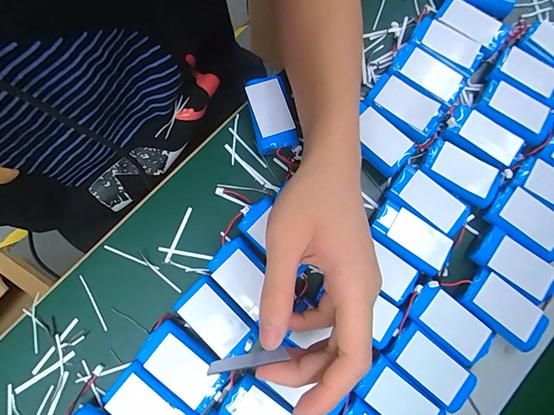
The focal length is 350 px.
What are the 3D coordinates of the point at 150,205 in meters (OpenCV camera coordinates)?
(-0.111, -0.001, 0.307)

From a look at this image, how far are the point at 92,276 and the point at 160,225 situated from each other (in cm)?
6.9

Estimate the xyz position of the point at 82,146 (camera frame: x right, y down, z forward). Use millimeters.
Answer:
(-185, -58, 334)

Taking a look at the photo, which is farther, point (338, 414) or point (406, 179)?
point (406, 179)

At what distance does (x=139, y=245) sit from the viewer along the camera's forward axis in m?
0.300

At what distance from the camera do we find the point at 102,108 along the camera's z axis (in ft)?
1.064

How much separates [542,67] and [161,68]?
0.358 metres

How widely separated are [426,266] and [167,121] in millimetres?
311

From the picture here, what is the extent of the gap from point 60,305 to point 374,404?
26.2 cm

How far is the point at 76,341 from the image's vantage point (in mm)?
282

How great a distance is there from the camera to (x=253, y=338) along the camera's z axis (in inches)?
10.76

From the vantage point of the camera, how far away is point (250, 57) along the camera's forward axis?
0.505 m

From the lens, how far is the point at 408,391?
269 millimetres

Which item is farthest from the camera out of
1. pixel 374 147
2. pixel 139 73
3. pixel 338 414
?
pixel 139 73

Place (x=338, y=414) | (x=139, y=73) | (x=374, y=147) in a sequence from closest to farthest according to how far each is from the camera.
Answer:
1. (x=338, y=414)
2. (x=374, y=147)
3. (x=139, y=73)

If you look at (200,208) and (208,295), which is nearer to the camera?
(208,295)

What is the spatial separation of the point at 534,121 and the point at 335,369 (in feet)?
0.923

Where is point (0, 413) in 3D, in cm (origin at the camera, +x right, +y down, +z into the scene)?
(-21.3, 15.8, 27.0)

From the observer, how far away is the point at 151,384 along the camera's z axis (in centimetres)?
26.3

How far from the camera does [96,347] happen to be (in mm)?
283

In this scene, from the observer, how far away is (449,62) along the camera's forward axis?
32.3cm

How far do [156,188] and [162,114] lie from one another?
0.409 feet

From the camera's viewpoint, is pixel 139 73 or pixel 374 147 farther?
pixel 139 73
